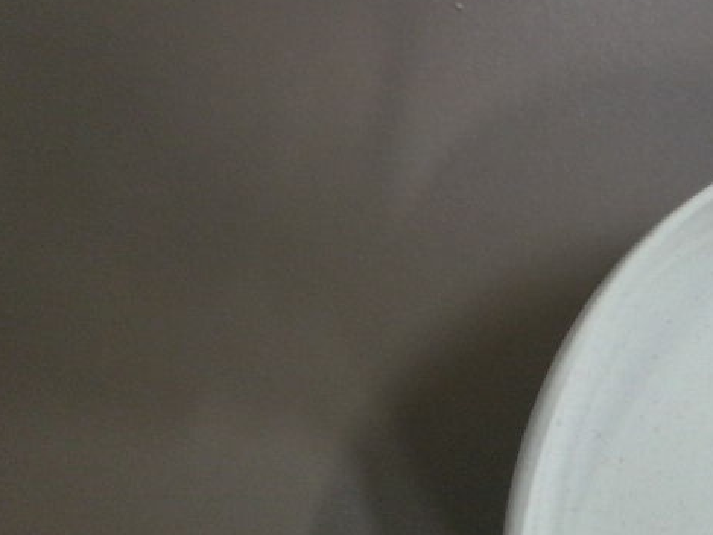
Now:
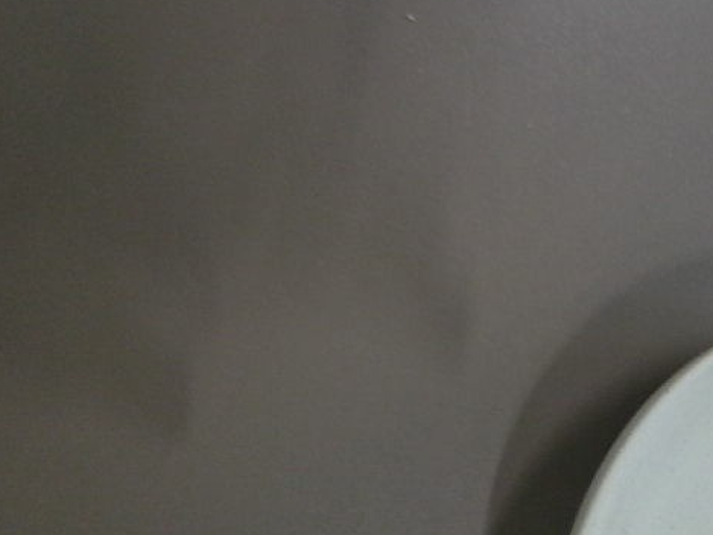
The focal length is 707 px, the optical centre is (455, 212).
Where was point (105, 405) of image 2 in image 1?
[179, 450]
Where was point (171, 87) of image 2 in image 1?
[239, 123]
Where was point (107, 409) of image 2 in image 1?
[181, 455]
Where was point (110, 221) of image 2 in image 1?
[181, 262]
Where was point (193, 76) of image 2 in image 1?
[262, 111]
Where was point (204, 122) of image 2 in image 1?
[273, 158]
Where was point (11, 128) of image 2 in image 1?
[81, 170]
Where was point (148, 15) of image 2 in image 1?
[216, 50]
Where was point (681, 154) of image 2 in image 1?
out of view
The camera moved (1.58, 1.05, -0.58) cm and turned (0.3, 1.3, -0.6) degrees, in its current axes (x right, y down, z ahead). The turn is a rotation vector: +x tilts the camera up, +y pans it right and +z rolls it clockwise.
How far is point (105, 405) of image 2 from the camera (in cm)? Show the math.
In image 1: (179, 450)
Lens distortion: small
Corrected for the turn = (179, 450) rotated by (-0.3, -1.3, 0.6) degrees = (157, 453)
Shift in x = 157 - 105 = 52 px
Pixels from centre = 157 - 455 = -298 px
Depth = (focal length * move right - pixels from centre * move ahead) / shift = (707 * 1.58 - (-298) * (-0.58)) / 52 = (1117.06 - 172.84) / 52 = 944.22 / 52 = 18.2 cm
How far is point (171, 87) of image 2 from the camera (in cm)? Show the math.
In image 1: (239, 123)
Lens distortion: small
Corrected for the turn = (239, 123) rotated by (-0.3, -1.3, 0.6) degrees = (222, 124)
Shift in x = 222 - 171 = 51 px
Pixels from centre = 222 - 455 = -233 px
Depth = (focal length * move right - pixels from centre * move ahead) / shift = (707 * 1.58 - (-233) * (-0.58)) / 51 = (1117.06 - 135.14) / 51 = 981.92 / 51 = 19.3 cm
